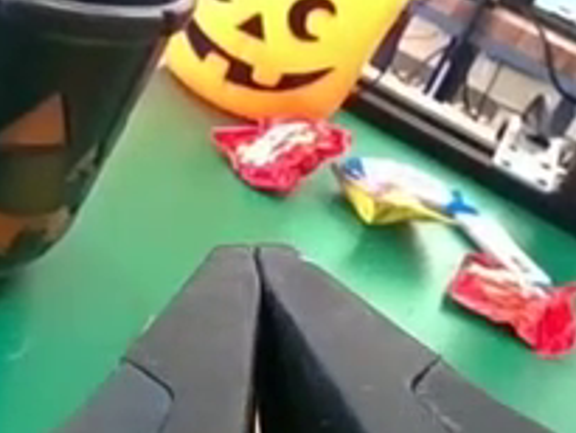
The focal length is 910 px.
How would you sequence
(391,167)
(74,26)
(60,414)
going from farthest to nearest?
(391,167) > (60,414) > (74,26)

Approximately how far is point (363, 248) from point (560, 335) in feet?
0.391

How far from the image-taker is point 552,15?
6.073 ft

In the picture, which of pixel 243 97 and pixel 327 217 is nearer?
pixel 327 217

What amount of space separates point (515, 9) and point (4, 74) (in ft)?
5.383

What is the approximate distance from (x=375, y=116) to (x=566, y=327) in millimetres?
282

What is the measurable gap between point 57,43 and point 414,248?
35.4cm

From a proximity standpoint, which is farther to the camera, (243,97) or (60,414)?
(243,97)

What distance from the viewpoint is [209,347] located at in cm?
7.8

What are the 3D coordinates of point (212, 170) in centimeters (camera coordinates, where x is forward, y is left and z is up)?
(55.2, 4.7, 2.9)

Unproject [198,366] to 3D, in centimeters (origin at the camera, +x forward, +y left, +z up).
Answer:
(7.4, 0.7, -1.2)

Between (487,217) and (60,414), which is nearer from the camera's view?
(60,414)

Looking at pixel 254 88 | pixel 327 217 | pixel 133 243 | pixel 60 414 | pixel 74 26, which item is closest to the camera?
pixel 74 26

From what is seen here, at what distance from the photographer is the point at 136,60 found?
0.308 m

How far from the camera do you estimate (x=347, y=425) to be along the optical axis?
0.232ft

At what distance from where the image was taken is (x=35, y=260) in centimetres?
35.5

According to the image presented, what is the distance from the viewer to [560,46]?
1.796m

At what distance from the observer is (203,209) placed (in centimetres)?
50.3

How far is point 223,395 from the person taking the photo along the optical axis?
70 millimetres

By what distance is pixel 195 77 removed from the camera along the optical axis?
631mm

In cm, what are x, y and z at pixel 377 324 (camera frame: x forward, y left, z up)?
(8.6, -0.8, -1.0)

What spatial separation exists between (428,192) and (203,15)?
19.9 cm

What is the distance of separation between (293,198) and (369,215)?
4.9 cm
